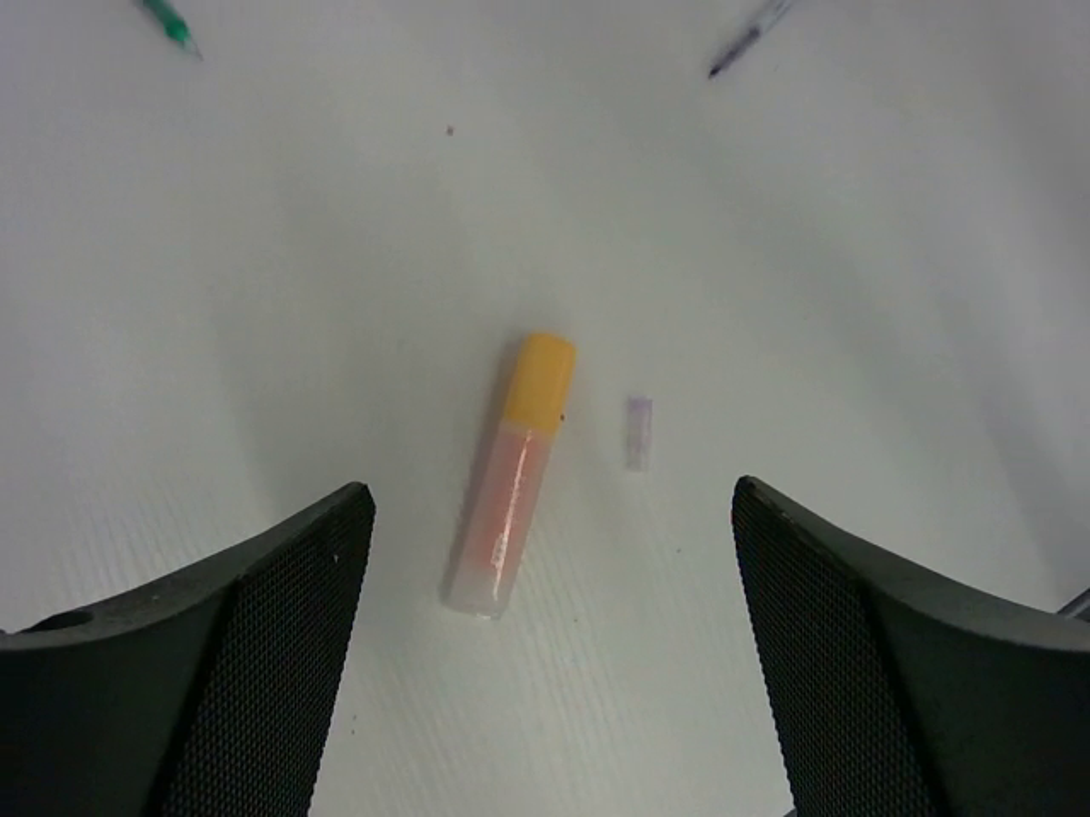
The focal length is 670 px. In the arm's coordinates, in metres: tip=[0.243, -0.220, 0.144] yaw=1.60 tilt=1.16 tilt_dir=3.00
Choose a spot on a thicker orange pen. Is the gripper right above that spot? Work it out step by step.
Thicker orange pen: pixel (504, 501)
Spot straight below the gripper: (435, 532)
Error right in the image ≈ 0.024 m
Error up in the image ≈ 0.011 m
Image right, in the arm's axes = (cos(yaw), sin(yaw)) = (cos(1.60), sin(1.60)) = (-0.029, 1.000)
Image up, in the arm's axes = (-sin(yaw), cos(yaw)) = (-1.000, -0.029)
Move = error right × image right + error up × image up = 0.024 × (-0.029, 1.000) + 0.011 × (-1.000, -0.029) = (-0.012, 0.024) m
New position = tip + move = (0.243, -0.220) + (-0.012, 0.024) = (0.231, -0.196) m
Distance to move = √((-0.012)² + 0.024²) = 0.027 m
Lined up (within 0.02 m)? 0.027 ≥ 0.02, so no
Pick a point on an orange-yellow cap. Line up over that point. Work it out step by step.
Orange-yellow cap: pixel (535, 395)
Spot straight below the gripper: (435, 532)
Error right in the image ≈ 0.036 m
Error up in the image ≈ 0.055 m
Image right, in the arm's axes = (cos(yaw), sin(yaw)) = (cos(1.60), sin(1.60)) = (-0.029, 1.000)
Image up, in the arm's axes = (-sin(yaw), cos(yaw)) = (-1.000, -0.029)
Move = error right × image right + error up × image up = 0.036 × (-0.029, 1.000) + 0.055 × (-1.000, -0.029) = (-0.056, 0.034) m
New position = tip + move = (0.243, -0.220) + (-0.056, 0.034) = (0.187, -0.186) m
Distance to move = √((-0.056)² + 0.034²) = 0.066 m
Lined up before moving (within 0.02 m)? 0.066 ≥ 0.02, so no
